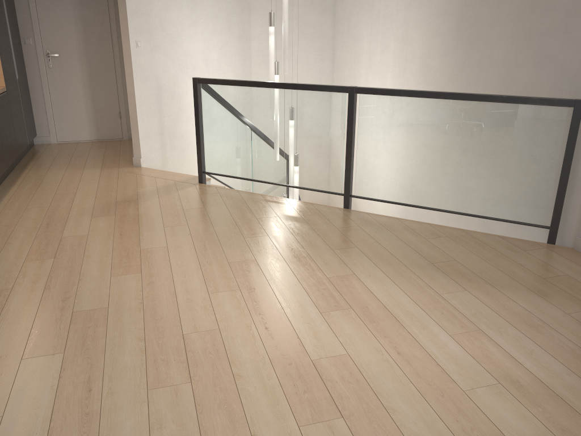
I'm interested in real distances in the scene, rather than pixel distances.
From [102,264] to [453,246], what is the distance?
7.73 feet

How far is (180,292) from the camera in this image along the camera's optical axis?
2870mm

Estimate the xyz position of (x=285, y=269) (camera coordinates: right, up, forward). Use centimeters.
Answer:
(-3, -32, 316)

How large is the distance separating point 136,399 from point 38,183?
11.7 feet

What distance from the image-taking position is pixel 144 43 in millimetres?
5237

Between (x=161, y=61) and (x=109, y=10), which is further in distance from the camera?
(x=109, y=10)

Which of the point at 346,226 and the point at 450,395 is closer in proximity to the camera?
the point at 450,395

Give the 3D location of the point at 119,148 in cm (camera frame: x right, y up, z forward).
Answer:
(-217, 88, 638)

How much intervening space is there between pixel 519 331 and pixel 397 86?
372 centimetres

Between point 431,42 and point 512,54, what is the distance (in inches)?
46.1

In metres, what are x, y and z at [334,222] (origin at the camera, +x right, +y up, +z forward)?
(0.35, -0.03, 3.95)

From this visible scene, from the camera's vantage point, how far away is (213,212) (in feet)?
13.6

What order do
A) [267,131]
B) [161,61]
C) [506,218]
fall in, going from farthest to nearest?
[161,61], [267,131], [506,218]

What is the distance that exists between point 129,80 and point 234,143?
4.93ft

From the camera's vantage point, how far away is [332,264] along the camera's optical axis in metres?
3.22

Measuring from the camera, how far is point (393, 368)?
2233 mm

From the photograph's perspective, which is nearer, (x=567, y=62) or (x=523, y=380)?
(x=523, y=380)

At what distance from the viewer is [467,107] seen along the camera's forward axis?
11.7ft

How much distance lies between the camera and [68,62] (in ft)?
20.9

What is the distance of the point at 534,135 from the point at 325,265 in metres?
1.69

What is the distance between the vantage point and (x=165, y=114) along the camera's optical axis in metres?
5.69

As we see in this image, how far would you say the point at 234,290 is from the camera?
290cm

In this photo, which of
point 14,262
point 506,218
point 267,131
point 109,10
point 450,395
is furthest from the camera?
point 109,10
